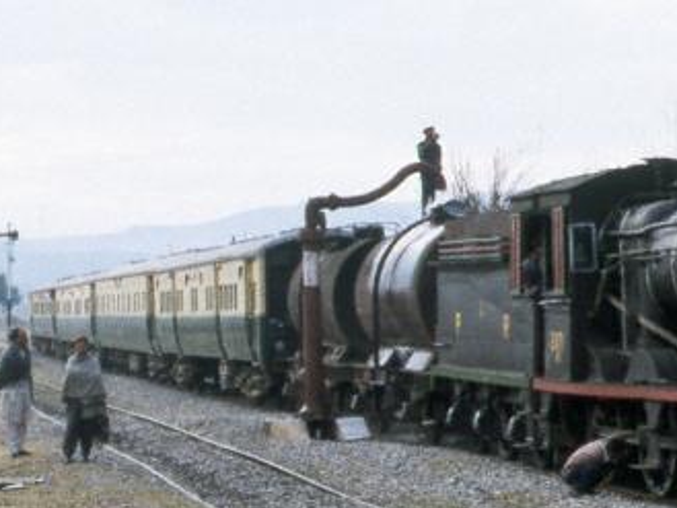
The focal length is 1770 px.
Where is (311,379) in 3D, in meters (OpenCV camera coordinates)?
(-0.40, 1.87, 26.37)

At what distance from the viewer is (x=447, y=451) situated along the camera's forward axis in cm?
2245

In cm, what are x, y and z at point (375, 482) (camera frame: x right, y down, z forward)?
(38, 237, 1830)

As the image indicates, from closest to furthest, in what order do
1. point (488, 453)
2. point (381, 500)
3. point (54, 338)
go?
point (381, 500), point (488, 453), point (54, 338)

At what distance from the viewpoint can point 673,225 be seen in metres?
16.4

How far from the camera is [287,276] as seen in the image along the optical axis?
32.8m

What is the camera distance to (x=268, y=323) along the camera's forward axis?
107 feet

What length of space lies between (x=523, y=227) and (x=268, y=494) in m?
3.94

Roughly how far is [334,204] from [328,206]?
159mm

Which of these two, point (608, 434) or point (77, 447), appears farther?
point (77, 447)

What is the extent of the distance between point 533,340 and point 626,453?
187 centimetres

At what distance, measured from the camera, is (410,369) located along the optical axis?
23415 millimetres

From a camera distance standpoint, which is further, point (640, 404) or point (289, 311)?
point (289, 311)

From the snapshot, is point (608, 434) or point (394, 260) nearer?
point (608, 434)

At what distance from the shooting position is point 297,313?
1246 inches

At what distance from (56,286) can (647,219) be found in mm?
52641

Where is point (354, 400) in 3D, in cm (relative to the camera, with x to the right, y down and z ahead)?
(26, 230, 2773)

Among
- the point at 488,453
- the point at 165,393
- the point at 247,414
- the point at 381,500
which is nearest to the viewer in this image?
the point at 381,500

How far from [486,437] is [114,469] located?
14.9 feet

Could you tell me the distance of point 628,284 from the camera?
17.4m

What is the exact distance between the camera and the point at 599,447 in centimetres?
1658

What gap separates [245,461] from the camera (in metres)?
21.7

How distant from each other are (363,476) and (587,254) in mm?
3492
